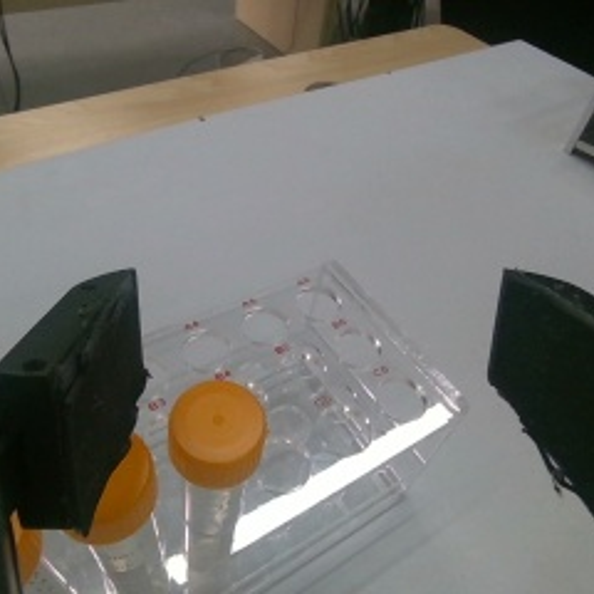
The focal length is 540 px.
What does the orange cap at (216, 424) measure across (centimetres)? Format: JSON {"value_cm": 1.9}
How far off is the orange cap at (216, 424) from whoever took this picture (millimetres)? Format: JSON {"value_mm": 111}
